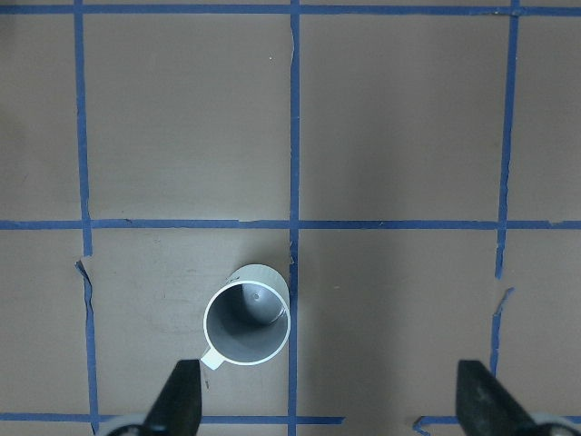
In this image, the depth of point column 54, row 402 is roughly 20.0 inches.
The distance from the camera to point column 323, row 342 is 19.7 inches.
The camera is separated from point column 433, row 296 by 19.5 inches.
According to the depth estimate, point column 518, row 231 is 19.2 inches from the camera.
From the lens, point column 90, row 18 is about 18.2 inches away.
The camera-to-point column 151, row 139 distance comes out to 18.8 inches.
